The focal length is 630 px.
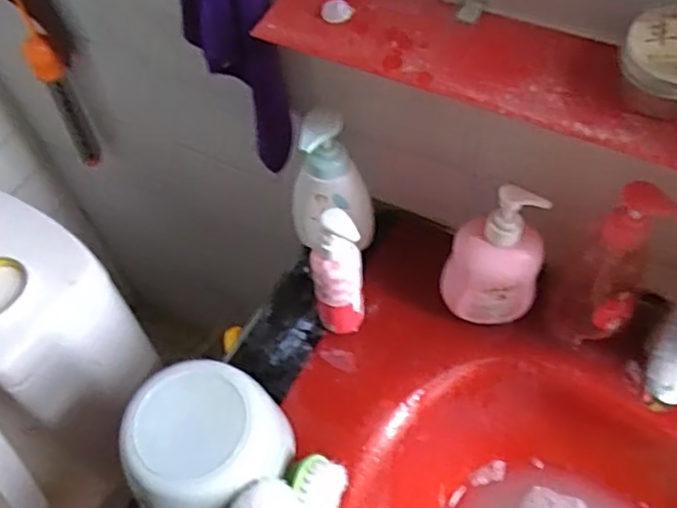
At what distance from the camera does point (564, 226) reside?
618 millimetres

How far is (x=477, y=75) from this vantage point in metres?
0.47

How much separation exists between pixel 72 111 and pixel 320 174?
52.8cm

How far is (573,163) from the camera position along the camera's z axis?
1.983ft

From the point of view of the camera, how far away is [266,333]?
68.7 centimetres

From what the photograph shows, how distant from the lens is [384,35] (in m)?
0.50

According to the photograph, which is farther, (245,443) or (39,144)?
(39,144)

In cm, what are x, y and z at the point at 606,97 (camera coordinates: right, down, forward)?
(18.8, -10.9, 44.3)

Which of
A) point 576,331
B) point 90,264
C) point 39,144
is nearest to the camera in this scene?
point 576,331

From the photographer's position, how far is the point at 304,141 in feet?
1.91

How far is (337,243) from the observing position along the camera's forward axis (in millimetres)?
569

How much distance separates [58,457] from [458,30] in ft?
2.78

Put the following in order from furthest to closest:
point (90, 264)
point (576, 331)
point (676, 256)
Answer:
point (90, 264) > point (576, 331) > point (676, 256)

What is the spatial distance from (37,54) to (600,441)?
862 mm

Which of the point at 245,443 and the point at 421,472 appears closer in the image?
the point at 245,443

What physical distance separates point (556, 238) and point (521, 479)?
0.26m

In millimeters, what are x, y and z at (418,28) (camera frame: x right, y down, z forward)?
(63, -176, 495)

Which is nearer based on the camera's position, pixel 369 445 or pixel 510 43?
pixel 510 43

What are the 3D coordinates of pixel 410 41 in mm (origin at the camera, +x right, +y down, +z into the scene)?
(55, -164, 490)

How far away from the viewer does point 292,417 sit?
0.63 meters

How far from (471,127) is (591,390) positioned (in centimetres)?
29.6

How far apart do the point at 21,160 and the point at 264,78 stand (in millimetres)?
712

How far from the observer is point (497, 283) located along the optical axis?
610 mm
